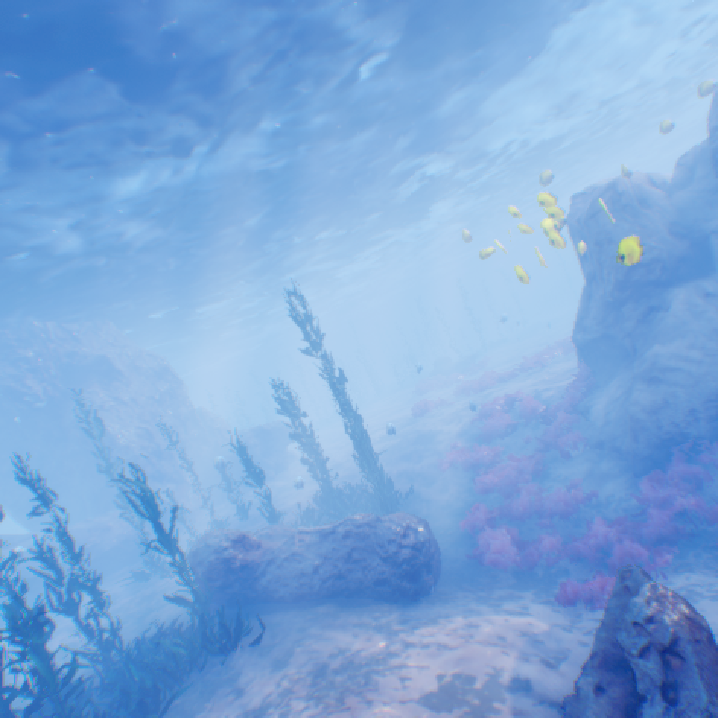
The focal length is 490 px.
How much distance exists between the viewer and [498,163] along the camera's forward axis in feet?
108

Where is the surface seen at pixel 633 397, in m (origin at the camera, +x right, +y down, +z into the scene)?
(7.63, 1.11, 13.09)

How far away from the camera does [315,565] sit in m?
11.5

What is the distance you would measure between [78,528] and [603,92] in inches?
1394

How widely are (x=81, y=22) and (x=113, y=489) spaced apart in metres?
23.0

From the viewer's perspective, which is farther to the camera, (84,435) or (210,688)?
(84,435)

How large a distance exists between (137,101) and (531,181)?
37.2 metres

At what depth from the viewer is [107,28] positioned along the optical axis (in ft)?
35.3

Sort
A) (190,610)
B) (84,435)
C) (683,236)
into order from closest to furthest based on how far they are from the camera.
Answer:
(190,610)
(683,236)
(84,435)

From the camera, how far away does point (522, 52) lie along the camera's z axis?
19255 mm

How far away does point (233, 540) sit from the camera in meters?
12.5

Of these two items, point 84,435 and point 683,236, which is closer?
point 683,236

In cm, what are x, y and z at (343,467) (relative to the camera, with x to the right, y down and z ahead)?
(-73, 546, 2382)

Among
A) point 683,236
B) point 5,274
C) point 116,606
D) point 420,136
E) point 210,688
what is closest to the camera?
point 210,688

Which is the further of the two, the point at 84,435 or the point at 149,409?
the point at 149,409

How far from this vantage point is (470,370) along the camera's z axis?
37.3 m

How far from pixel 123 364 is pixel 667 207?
26949 mm

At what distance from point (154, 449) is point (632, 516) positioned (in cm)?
2289

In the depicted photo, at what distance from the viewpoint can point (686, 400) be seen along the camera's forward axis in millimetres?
12264

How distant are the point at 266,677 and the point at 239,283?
96.4ft

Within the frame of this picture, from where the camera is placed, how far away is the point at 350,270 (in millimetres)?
46985

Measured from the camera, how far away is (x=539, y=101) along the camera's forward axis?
24945 millimetres

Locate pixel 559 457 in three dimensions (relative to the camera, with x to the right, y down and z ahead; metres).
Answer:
(6.84, 3.39, 16.07)
